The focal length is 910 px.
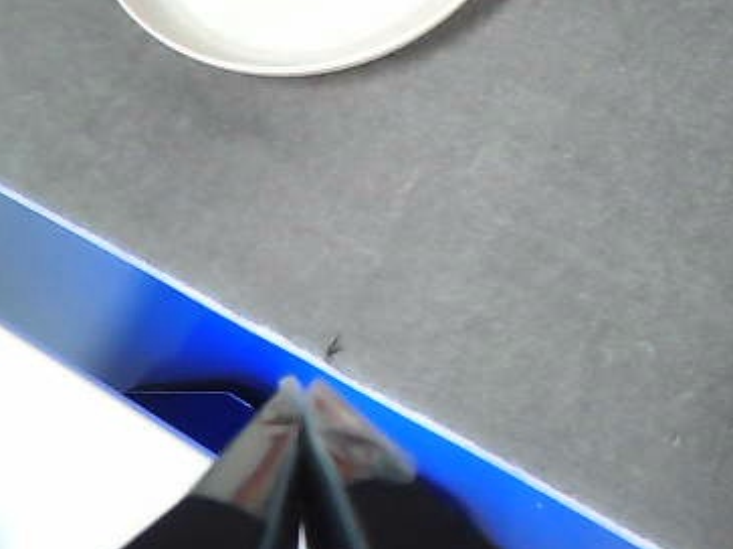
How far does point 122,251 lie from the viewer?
382mm

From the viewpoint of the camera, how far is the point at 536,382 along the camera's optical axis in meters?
0.342

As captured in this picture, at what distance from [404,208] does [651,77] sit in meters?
0.107

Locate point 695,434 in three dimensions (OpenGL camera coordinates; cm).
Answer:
(11.3, -5.5, -32.8)

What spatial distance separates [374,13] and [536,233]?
0.382ft

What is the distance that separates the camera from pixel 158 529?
0.090 metres

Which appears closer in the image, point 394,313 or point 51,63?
point 394,313

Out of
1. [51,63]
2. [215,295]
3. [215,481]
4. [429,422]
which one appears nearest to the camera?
[215,481]

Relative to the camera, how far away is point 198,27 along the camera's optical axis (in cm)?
39.1

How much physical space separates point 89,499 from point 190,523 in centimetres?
29.5

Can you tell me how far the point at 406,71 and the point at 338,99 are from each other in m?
0.031

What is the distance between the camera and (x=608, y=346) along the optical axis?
0.340 m

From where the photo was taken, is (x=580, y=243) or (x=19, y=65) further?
(x=19, y=65)

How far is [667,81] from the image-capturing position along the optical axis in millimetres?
357

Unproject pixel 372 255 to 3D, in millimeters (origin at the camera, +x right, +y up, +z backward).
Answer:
(2, 8, -363)

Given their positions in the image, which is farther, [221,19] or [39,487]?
[221,19]

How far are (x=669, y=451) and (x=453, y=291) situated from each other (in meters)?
0.093

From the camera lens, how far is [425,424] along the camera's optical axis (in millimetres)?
347

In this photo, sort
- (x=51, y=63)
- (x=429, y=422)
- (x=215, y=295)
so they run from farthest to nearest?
(x=51, y=63)
(x=215, y=295)
(x=429, y=422)

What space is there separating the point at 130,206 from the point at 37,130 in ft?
0.202

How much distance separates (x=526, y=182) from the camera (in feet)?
1.178

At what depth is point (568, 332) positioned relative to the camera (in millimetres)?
343

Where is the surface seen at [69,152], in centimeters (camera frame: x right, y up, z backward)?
(-13.2, 5.4, -39.7)
